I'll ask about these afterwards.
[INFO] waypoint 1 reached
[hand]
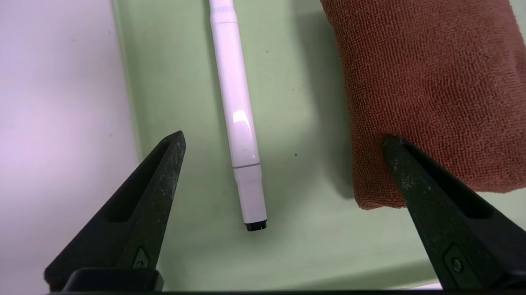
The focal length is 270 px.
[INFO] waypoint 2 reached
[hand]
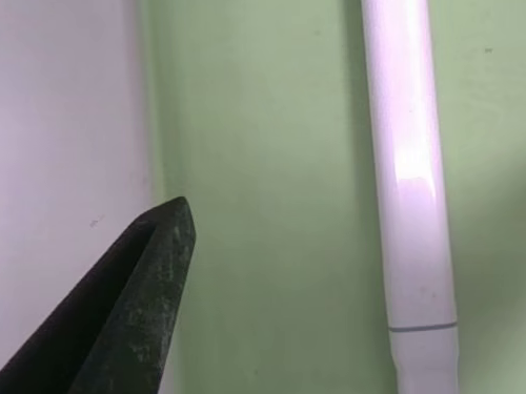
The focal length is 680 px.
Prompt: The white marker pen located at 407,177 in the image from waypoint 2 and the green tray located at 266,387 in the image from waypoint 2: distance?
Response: 0.061 metres

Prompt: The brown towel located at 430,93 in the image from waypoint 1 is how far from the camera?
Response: 0.114 metres

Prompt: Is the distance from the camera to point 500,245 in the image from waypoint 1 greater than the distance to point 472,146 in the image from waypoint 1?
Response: no

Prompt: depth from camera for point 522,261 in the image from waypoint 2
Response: 0.157 metres

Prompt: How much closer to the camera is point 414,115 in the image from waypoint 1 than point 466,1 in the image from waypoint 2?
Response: 0.049 metres

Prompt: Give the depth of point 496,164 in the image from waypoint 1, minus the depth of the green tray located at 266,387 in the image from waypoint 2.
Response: -0.051 metres

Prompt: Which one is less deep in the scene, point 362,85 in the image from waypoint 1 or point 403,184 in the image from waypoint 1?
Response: point 403,184 in the image from waypoint 1

